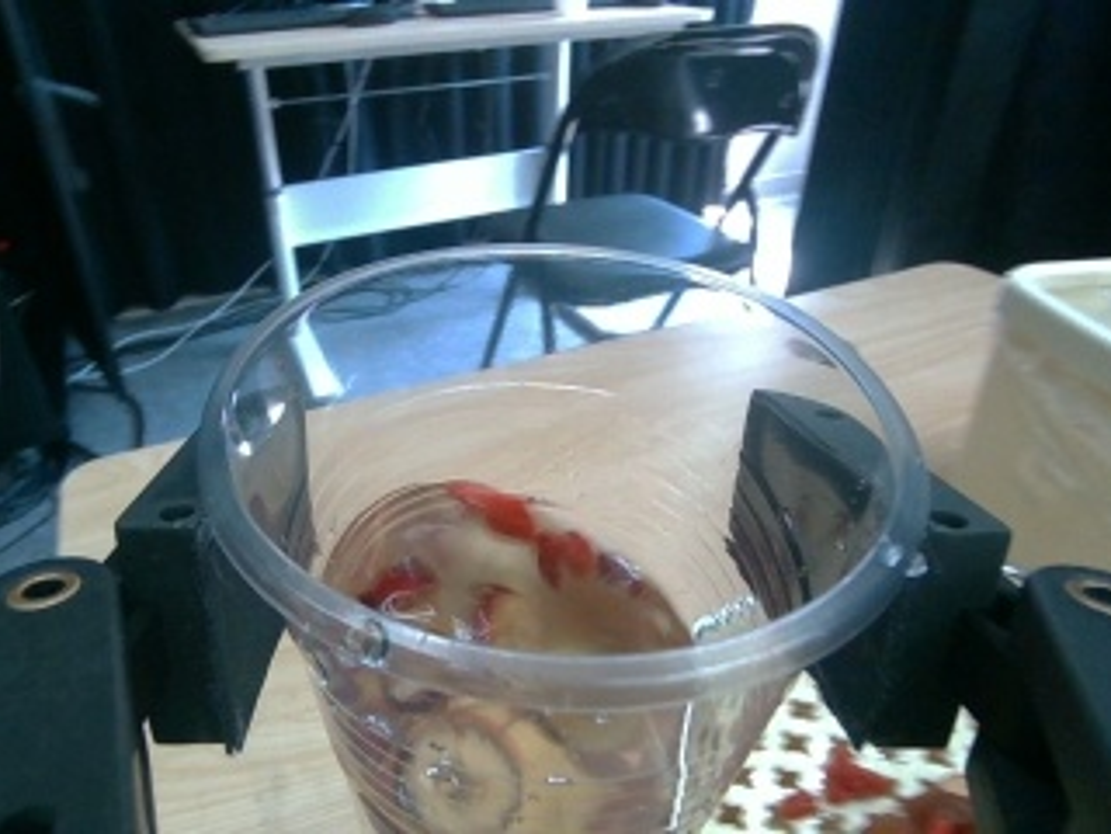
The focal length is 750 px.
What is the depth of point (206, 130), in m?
1.919
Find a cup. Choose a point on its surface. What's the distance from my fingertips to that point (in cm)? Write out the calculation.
Where the fingertips would meet: at (523, 461), depth ≈ 11.2 cm
Cup: at (501, 516), depth ≈ 14.4 cm
Ahead = object depth − fingertip depth = 14.4 − 11.2 = 3.2 cm
Right of the fingertips ≈ -0.1 cm
Down from the fingertips ≈ 1.2 cm
Distance = √(ahead² + right² + down²) = √(3.2² + (-0.1)² + 1.2²) = 3.4 cm
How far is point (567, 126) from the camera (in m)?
1.001
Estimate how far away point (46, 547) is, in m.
1.317
